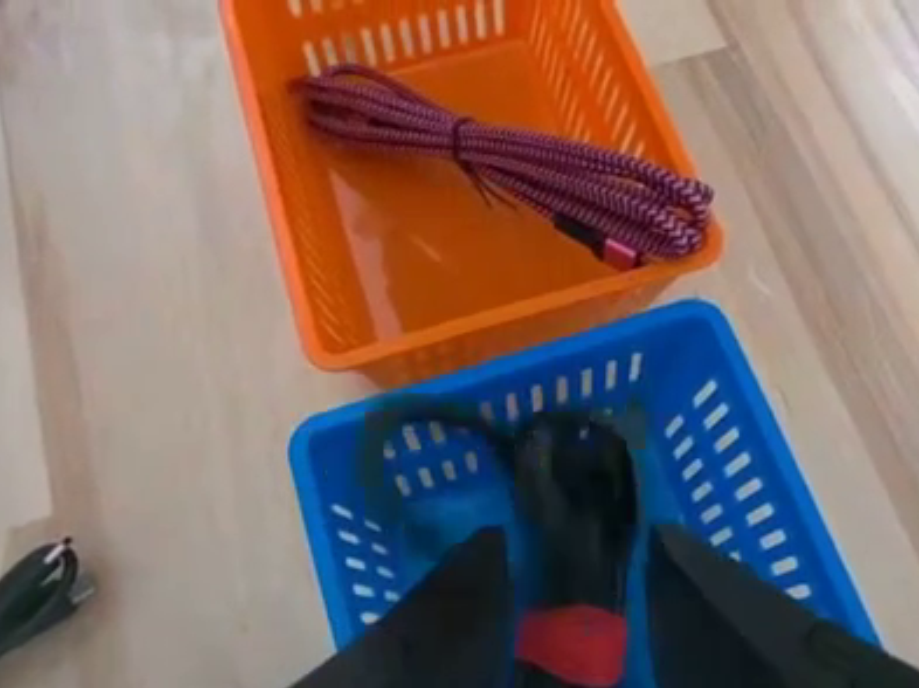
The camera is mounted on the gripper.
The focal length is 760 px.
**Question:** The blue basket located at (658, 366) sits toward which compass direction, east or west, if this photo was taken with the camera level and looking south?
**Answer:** west

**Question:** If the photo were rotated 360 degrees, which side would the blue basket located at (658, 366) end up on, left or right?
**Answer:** right

